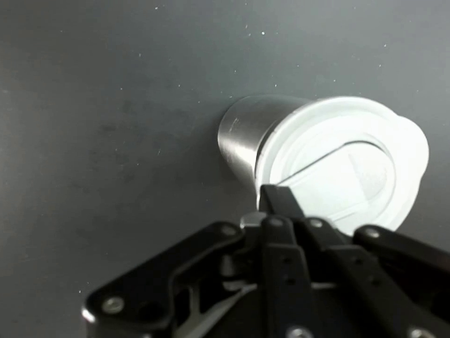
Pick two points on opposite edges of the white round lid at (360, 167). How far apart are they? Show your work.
Physical size ≈ 8.2 cm
Edges: (275, 127), (417, 194)
Size in the image = √((417 − 275)² + (194 − 127)²) = 157 px
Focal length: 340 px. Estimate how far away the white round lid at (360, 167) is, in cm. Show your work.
Depth = focal length × physical size / size in the image = 340 × 8.2 / 157 = 17.8 cm
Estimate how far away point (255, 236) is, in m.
0.127
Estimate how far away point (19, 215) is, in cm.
41.1
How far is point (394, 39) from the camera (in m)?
0.398
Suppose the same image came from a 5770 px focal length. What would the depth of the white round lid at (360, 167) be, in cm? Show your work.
Depth = focal length × physical size / size in the image = 5770 × 8.2 / 157 = 301.4 cm
